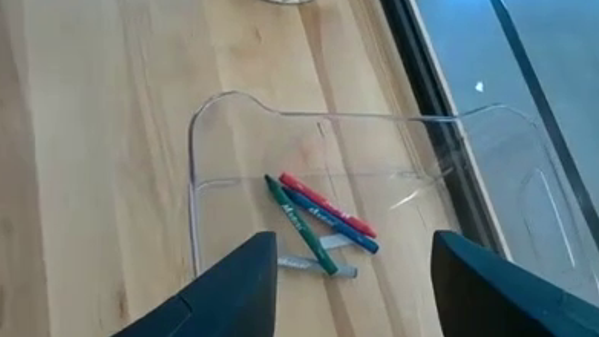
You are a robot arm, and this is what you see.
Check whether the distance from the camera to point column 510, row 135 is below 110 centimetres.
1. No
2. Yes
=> 2. Yes
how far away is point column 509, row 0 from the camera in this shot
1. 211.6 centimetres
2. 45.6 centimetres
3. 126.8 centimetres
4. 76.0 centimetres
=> 1. 211.6 centimetres
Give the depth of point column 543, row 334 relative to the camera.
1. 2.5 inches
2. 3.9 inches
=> 1. 2.5 inches
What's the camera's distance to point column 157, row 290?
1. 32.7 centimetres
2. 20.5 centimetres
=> 1. 32.7 centimetres
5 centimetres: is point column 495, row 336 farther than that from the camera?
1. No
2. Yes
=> 2. Yes
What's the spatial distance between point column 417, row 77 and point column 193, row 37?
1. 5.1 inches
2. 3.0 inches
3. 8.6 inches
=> 3. 8.6 inches
